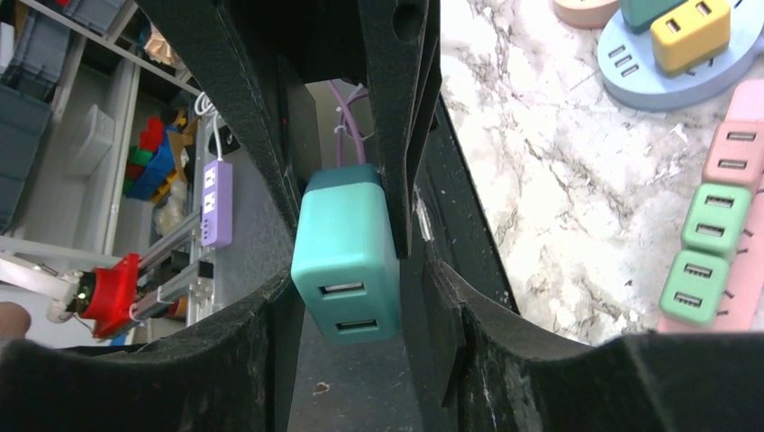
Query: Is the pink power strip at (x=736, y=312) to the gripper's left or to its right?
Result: right
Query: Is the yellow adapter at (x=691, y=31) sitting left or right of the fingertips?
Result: right
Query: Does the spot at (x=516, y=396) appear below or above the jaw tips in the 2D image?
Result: below
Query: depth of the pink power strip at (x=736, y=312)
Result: approximately 24.2 cm
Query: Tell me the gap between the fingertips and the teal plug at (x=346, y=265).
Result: approximately 4.9 cm
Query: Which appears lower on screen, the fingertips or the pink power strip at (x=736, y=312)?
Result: the pink power strip at (x=736, y=312)
